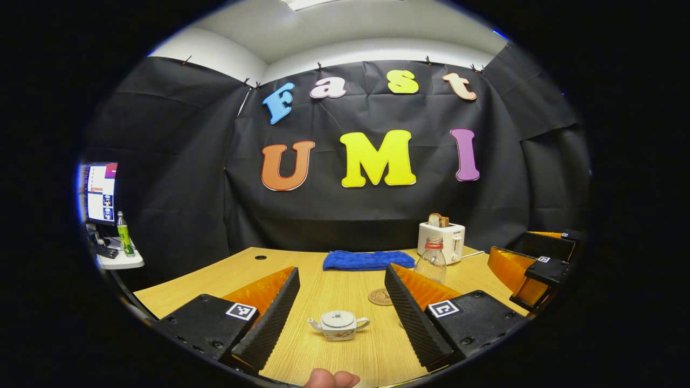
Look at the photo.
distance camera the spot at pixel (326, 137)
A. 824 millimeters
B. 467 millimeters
A. 824 millimeters
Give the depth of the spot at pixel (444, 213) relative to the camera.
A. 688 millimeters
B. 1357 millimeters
A. 688 millimeters
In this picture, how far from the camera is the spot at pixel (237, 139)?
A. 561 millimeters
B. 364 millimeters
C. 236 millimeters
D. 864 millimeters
D. 864 millimeters
